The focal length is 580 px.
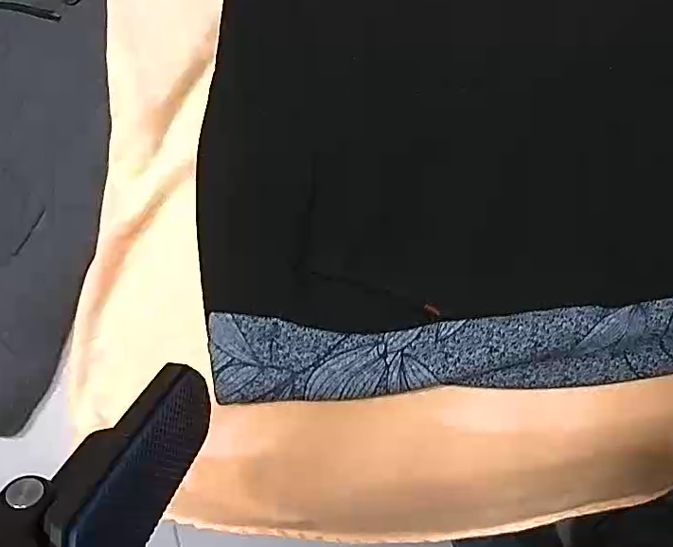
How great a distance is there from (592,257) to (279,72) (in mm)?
215

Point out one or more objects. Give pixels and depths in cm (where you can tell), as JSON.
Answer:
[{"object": "black pants", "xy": [539, 132], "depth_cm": 31.0}, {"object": "blue leaf-patterned band", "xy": [632, 333]}, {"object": "peach blanket", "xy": [445, 454], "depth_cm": 32.3}]

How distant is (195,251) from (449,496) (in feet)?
0.689

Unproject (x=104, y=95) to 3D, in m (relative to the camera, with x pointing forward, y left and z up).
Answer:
(0.373, 0.166, 0.117)

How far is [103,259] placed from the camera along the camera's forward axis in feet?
1.142

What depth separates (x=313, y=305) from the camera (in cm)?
31.5

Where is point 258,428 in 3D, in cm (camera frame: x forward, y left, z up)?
(33.2, 4.7, -9.0)

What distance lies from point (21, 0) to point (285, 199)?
0.326m

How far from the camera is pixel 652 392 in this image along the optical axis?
0.300 meters

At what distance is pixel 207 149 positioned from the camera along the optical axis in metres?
0.342

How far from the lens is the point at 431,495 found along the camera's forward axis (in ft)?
1.105

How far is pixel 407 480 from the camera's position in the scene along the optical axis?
332 mm

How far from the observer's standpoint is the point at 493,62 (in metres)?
0.325

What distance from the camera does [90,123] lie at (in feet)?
1.214

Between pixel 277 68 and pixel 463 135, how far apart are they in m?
0.123
